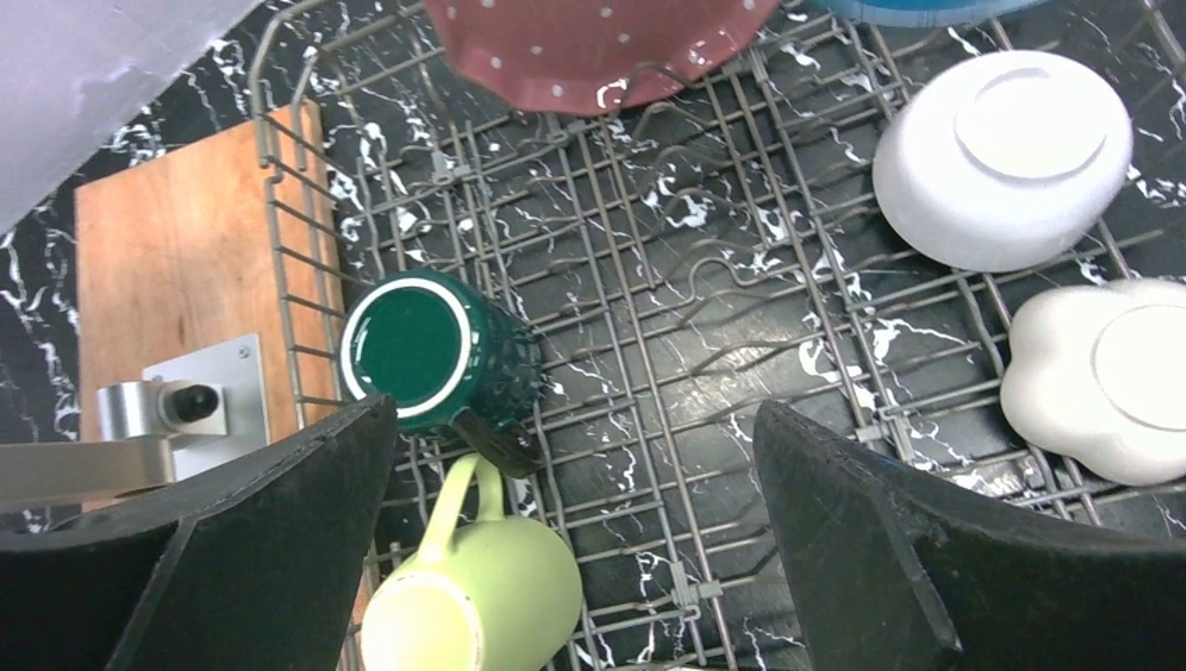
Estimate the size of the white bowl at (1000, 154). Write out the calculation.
Actual size ≈ 10.2 cm
Edges: (929, 84), (1081, 237)
Size in the image = √((1081 - 929)² + (237 - 84)²) = 216 px
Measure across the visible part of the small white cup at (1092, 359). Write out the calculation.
Actual size ≈ 8.4 cm
Edges: (1092, 287), (1092, 470)
Size in the image = 470 - 287 = 183 px
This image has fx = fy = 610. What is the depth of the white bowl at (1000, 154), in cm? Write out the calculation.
Distance = focal length · actual size / size in the image = 610 · 10.2 / 216 = 28.8 cm
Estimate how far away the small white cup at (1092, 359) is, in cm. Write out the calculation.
Distance = focal length · actual size / size in the image = 610 · 8.4 / 183 = 28.0 cm
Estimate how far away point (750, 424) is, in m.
0.338
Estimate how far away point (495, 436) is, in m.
0.297
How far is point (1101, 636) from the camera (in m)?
0.055
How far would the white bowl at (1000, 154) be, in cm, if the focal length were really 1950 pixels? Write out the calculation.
Distance = focal length · actual size / size in the image = 1950 · 10.2 / 216 = 92.1 cm
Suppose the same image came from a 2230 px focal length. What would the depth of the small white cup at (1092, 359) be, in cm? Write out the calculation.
Distance = focal length · actual size / size in the image = 2230 · 8.4 / 183 = 102.4 cm
